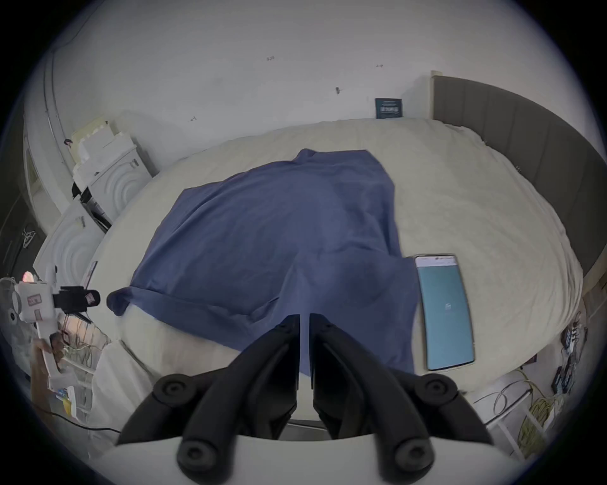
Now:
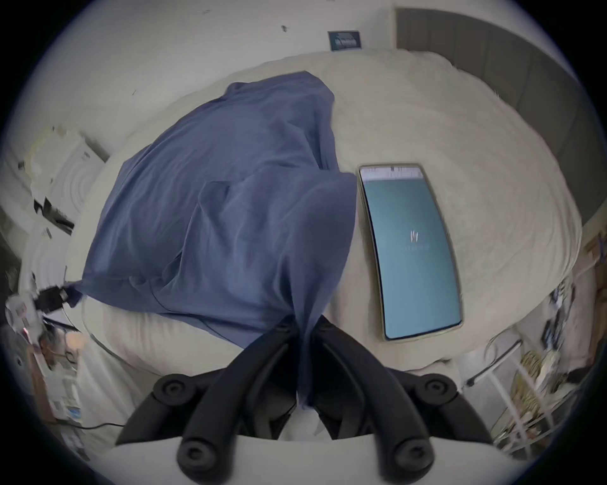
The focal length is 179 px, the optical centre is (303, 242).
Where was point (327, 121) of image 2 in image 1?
[391, 210]
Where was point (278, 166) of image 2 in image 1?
[361, 248]
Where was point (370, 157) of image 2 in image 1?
[422, 246]
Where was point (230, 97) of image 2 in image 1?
[303, 163]
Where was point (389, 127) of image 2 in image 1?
[435, 219]
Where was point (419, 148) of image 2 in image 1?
[454, 238]
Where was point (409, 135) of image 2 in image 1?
[448, 226]
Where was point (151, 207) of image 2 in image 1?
[231, 251]
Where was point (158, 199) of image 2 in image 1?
[239, 245]
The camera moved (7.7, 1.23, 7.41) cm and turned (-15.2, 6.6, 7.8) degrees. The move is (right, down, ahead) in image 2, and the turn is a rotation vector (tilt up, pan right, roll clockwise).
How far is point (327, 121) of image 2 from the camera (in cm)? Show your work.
Match in image 1: (391, 210)
Lens distortion: too large to triangulate
Depth ≈ 20.6 cm
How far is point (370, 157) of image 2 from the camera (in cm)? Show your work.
Match in image 1: (422, 246)
Lens distortion: too large to triangulate
Depth ≈ 17.6 cm
